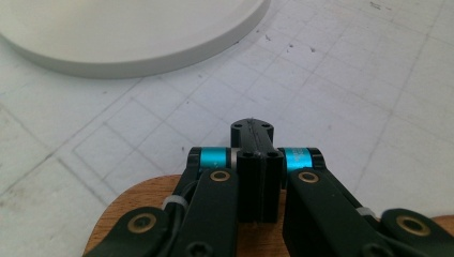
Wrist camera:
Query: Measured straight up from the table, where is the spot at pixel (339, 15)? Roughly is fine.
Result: 0.00 metres
